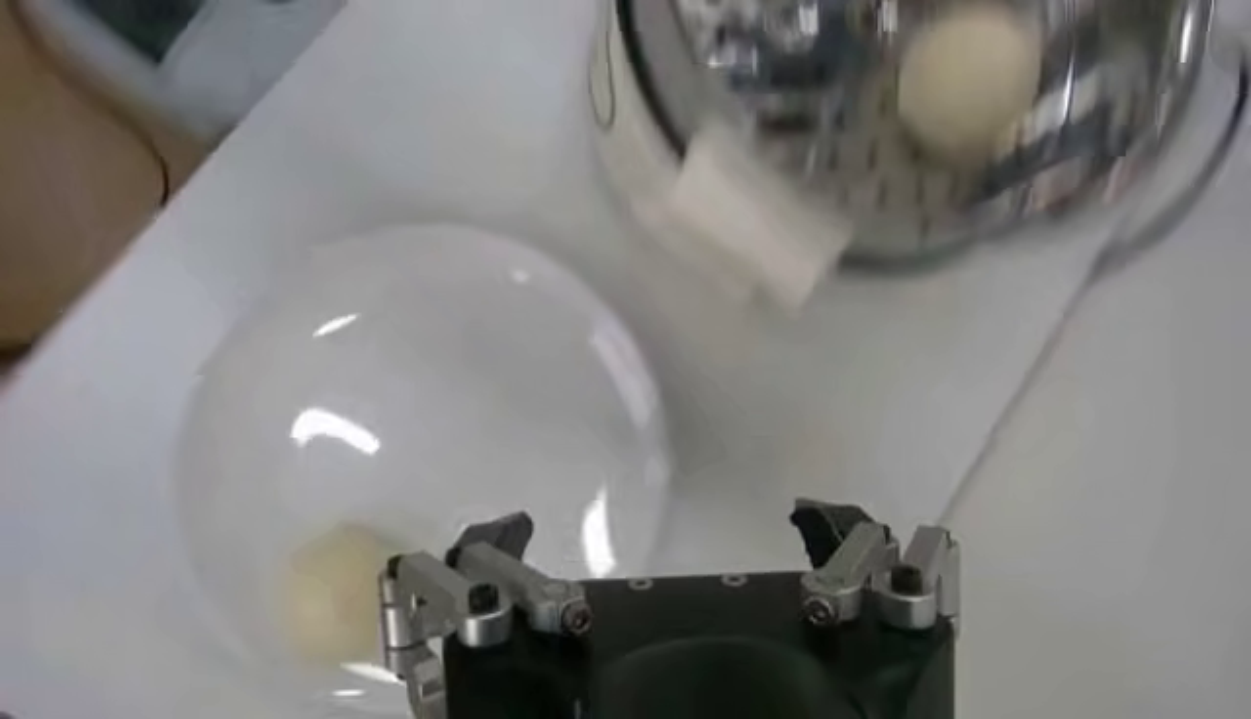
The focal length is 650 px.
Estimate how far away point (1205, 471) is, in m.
0.58
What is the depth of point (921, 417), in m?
0.54
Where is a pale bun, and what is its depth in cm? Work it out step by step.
Location: (329, 585)
Endpoints: (321, 659), (348, 526)
Size in pixels = √((348 − 321)² + (659 − 526)²) = 136 px
True size ≈ 8.4 cm
Distance = focal length × true size ÷ size in pixels = 650 × 8.4 ÷ 136 = 40.1 cm
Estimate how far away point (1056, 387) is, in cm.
55.5
